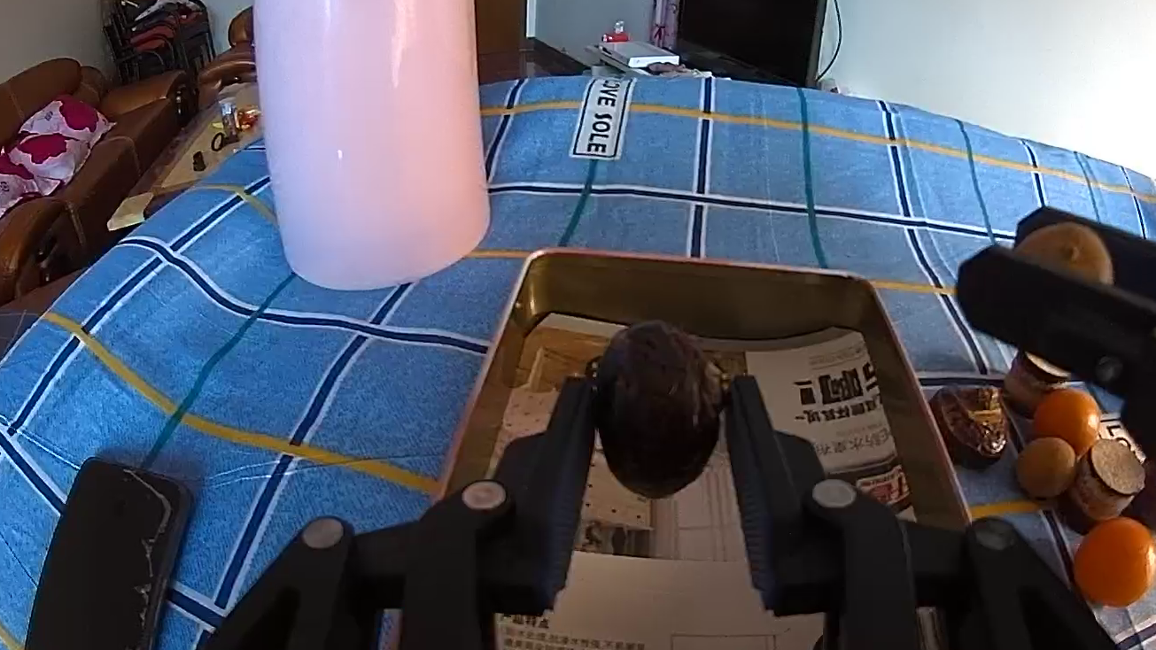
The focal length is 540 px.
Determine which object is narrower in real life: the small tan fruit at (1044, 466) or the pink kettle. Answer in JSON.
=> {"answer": "small tan fruit"}
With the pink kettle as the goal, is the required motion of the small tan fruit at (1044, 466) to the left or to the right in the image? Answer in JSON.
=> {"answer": "left"}
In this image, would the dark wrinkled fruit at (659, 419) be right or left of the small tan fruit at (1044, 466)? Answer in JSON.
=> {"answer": "left"}
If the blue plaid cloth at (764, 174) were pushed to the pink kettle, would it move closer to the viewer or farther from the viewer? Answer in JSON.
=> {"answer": "closer"}
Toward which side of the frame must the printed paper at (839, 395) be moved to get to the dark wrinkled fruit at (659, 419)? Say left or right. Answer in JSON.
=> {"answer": "left"}
